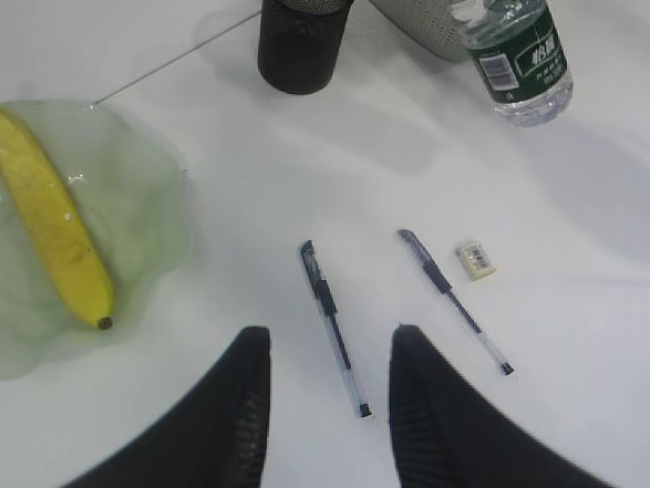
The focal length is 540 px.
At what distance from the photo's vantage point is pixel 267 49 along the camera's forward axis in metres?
0.512

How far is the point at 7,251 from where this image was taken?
429mm

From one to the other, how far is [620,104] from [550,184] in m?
0.159

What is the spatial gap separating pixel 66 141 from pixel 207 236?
0.136m

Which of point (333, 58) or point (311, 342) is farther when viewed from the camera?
point (333, 58)

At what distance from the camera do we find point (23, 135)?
41.4cm

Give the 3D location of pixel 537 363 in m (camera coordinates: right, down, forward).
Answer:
(0.180, 0.101, 0.469)

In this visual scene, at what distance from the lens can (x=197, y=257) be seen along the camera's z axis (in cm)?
45.7

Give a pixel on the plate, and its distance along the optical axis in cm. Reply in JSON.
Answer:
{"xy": [150, 196], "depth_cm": 43.2}

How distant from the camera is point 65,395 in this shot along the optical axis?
0.397 m

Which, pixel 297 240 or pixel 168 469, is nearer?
pixel 168 469

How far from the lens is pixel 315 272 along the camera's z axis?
0.459 meters

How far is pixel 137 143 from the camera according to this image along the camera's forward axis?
0.431 metres

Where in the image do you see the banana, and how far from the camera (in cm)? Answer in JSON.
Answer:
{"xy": [44, 211], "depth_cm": 41.3}

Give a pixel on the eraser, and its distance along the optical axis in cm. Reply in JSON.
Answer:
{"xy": [476, 259], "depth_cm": 49.1}

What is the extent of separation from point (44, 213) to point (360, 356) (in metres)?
0.268

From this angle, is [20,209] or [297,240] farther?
[297,240]

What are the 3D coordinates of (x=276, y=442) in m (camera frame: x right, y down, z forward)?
(-0.036, 0.145, 0.408)

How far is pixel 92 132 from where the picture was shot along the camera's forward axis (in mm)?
437

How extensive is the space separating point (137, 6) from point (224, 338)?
0.364m
